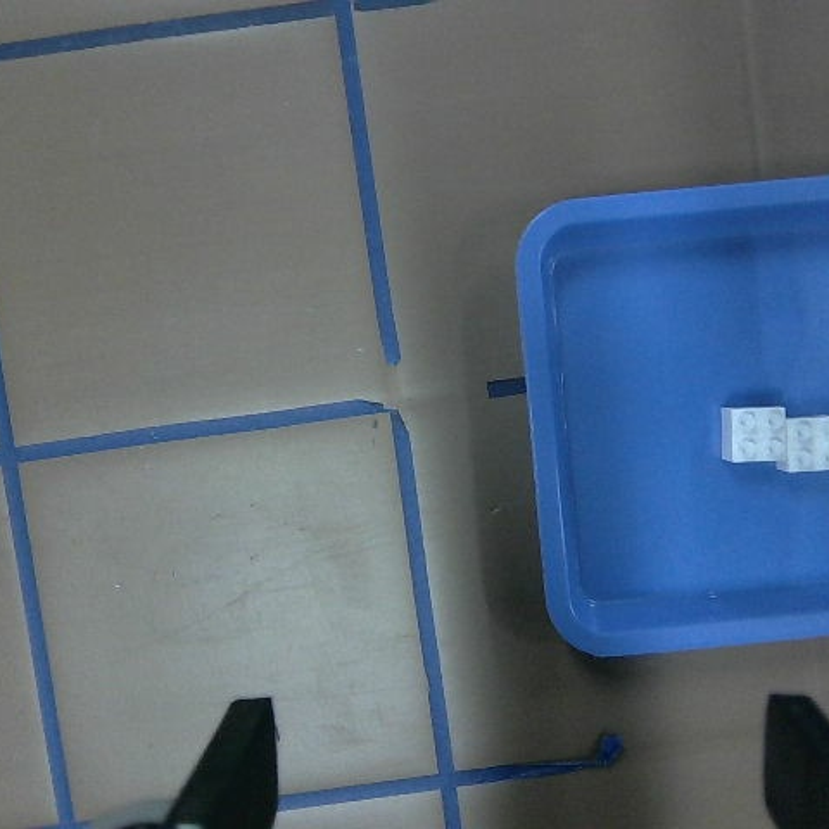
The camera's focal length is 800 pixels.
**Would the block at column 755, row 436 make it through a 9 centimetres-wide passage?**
Yes.

